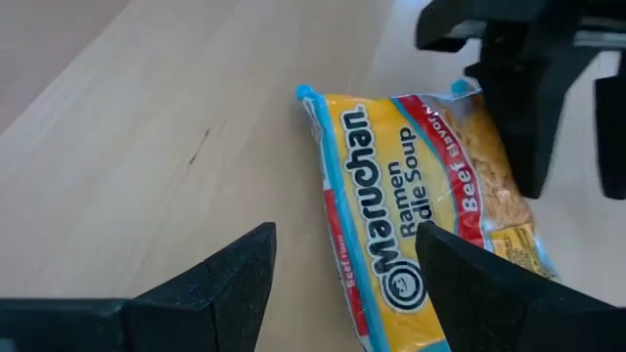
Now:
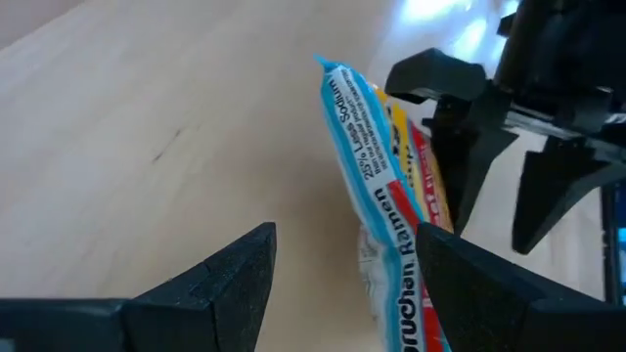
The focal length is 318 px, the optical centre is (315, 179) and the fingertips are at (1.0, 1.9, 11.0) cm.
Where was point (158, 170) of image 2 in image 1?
[194, 173]
